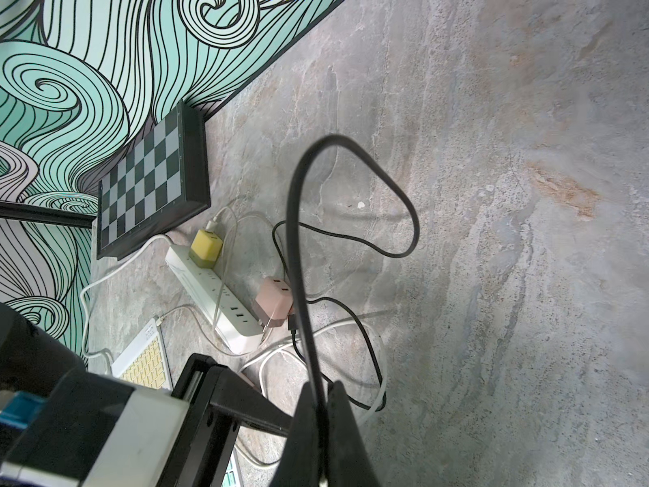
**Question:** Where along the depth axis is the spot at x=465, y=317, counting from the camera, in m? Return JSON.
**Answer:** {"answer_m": 0.243}

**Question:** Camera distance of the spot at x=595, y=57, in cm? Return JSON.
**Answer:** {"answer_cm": 21.1}

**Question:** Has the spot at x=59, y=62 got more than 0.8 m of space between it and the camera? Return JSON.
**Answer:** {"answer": false}

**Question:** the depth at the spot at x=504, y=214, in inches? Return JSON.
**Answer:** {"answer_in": 9.2}

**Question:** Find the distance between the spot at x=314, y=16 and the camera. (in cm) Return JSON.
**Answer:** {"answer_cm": 39.3}

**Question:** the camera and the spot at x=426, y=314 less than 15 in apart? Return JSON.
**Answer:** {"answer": true}

